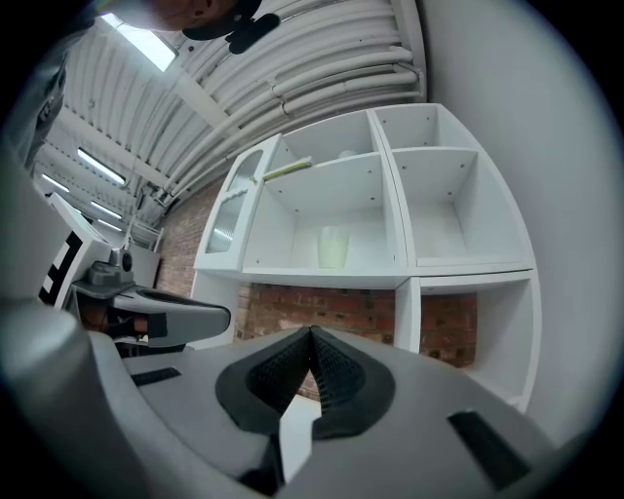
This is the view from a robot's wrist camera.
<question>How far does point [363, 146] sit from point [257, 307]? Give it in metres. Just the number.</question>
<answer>0.929</answer>
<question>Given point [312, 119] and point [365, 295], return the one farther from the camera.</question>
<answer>point [312, 119]</answer>
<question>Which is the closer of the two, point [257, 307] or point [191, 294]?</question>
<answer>point [191, 294]</answer>
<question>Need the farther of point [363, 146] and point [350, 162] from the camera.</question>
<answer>point [363, 146]</answer>
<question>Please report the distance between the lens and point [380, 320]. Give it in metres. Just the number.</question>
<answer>0.464</answer>
